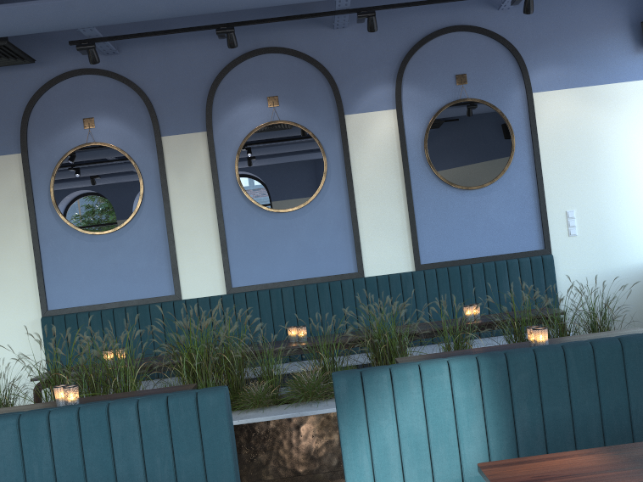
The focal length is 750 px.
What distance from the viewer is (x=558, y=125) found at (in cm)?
710

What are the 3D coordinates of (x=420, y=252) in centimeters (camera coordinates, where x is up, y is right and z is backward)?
(-11, 93, -706)

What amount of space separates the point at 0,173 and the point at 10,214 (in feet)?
1.27

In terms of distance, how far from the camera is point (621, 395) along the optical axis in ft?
9.15

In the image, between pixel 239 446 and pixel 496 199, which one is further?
pixel 496 199

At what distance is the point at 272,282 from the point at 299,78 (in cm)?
192

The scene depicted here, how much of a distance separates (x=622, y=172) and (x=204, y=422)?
5.58 m

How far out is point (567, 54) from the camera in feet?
23.3

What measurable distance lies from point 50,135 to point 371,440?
17.5 ft

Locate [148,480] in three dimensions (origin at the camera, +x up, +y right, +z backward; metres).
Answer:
(-0.89, -0.64, -2.78)

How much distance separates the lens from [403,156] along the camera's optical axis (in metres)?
7.06

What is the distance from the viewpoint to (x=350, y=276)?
7030mm

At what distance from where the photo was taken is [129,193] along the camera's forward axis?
705 cm

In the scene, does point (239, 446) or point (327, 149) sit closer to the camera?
point (239, 446)

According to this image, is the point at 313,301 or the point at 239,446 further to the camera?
the point at 313,301

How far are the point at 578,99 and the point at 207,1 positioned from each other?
359 cm

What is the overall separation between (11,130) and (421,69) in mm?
3851

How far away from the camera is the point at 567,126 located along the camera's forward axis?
710 centimetres

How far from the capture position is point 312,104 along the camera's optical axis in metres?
7.09

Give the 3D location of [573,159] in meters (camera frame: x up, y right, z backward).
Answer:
(0.77, 2.39, -7.09)

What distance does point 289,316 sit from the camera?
22.8 ft
